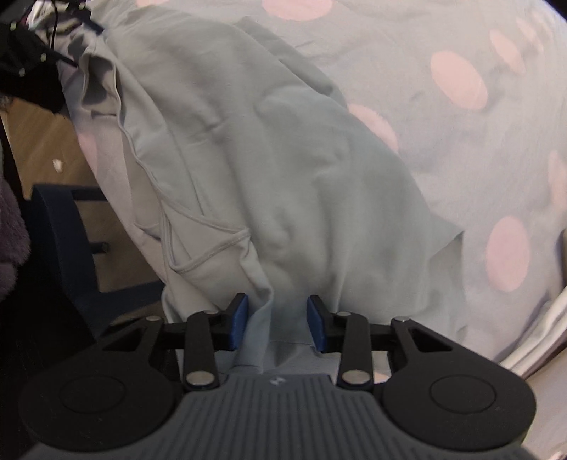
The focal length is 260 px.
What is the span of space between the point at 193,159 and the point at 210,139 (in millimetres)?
20

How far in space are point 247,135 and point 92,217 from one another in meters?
0.854

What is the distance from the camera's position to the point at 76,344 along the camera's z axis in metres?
0.222

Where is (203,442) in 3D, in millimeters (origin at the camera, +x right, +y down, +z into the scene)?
(-14, 38, 37)

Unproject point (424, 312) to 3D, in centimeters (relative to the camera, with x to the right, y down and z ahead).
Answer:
(9.7, 4.9, 15.4)

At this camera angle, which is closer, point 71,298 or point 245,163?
point 245,163

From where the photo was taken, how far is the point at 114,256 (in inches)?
29.34

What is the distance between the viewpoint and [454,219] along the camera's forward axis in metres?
0.197

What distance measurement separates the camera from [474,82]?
0.626ft

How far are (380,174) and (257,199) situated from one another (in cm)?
8.5

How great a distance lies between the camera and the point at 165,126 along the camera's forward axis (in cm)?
18.8

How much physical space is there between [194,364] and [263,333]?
0.304 feet

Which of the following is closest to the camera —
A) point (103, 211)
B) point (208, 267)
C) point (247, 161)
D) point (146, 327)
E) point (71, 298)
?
point (146, 327)

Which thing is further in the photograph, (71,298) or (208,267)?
(71,298)

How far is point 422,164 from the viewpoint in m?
0.199

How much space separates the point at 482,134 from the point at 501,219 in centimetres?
8.8

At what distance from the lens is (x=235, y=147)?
0.179m

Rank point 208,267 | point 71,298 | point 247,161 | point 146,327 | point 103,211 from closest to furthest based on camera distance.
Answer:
point 146,327 < point 208,267 < point 247,161 < point 71,298 < point 103,211

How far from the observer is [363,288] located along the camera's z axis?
0.159 m

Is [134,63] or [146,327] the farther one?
[134,63]

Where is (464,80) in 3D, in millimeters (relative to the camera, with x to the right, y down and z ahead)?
(198, -169, 192)

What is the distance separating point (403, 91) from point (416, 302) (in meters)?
0.185

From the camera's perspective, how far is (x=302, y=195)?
17.3cm
